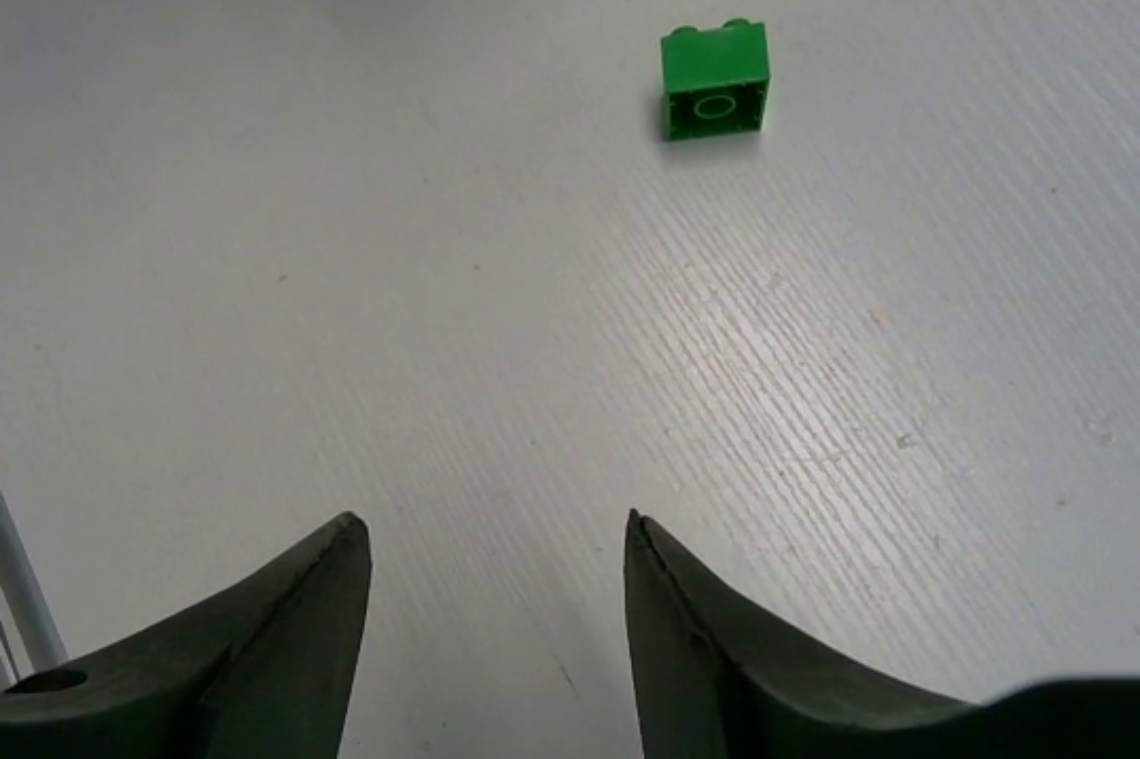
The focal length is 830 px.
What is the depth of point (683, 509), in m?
0.27
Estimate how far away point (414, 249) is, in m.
0.29
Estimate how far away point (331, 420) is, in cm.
29.1
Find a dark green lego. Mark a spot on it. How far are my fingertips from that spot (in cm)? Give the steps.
Where the fingertips would meet: at (495, 535), depth ≈ 14.9 cm
Dark green lego: at (715, 71), depth ≈ 25.1 cm
Ahead = object depth - fingertip depth = 25.1 - 14.9 = 10.2 cm
Right of the fingertips ≈ 6.2 cm
Down from the fingertips ≈ -13.0 cm
Straight-line distance = sqrt(ahead^2 + right^2 + down^2) = sqrt(10.2^2 + 6.2^2 + (-13.0)^2) = 17.6 cm
